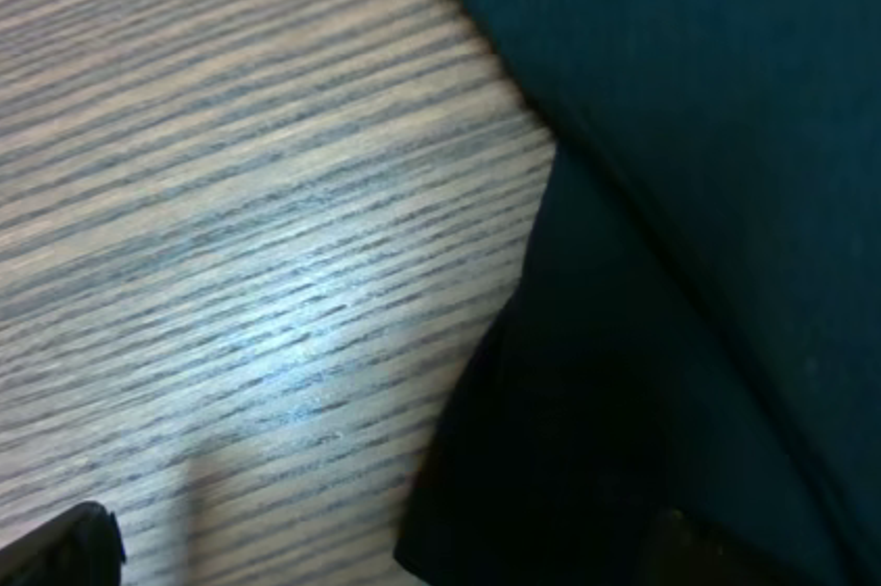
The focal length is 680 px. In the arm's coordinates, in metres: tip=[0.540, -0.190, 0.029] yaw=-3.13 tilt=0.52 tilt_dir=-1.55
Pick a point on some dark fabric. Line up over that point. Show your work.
Dark fabric: pixel (767, 359)
Going straight down, the gripper lands at: (382, 496)
Error right in the picture ≈ 0.067 m
Error up in the picture ≈ 0.026 m
Picture right, in the arm's axes = (cos(yaw), sin(yaw)) = (cos(-3.13), sin(-3.13)) = (-1.000, -0.012)
Picture up, in the arm's axes = (-sin(yaw), cos(yaw)) = (0.012, -1.000)
Move = error right · picture right + error up · picture up = 0.067 · (-1.000, -0.012) + 0.026 · (0.012, -1.000) = (-0.067, -0.027) m
Target = tip + move = (0.540, -0.190) + (-0.067, -0.027) = (0.473, -0.217) m
Distance to move = √((-0.067)² + (-0.027)²) = 0.072 m
Lined up before the move (within 0.02 m)? 0.072 ≥ 0.02, so no
